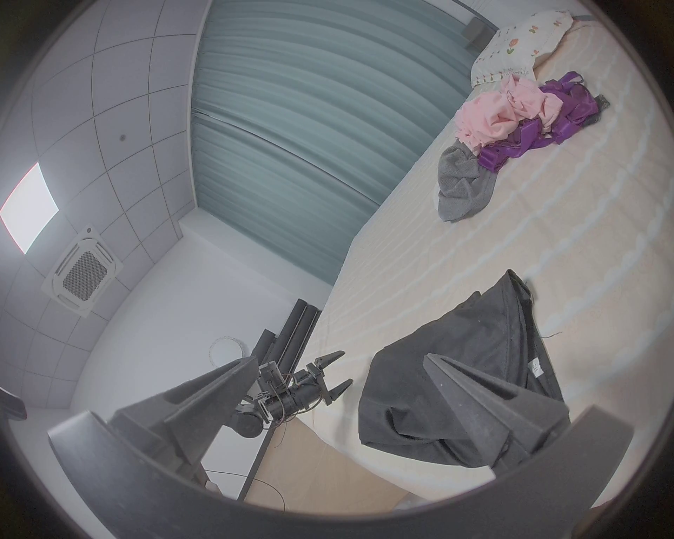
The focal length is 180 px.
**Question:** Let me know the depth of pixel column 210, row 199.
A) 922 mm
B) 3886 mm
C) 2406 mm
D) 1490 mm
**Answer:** C)

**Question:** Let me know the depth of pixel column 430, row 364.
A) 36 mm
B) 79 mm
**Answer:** B)

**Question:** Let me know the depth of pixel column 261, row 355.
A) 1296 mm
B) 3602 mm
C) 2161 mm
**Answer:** C)

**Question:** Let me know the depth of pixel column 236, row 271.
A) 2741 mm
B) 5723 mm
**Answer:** A)

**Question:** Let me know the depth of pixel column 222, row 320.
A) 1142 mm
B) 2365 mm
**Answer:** B)

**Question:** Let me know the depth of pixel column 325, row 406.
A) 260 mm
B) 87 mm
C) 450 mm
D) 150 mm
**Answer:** C)

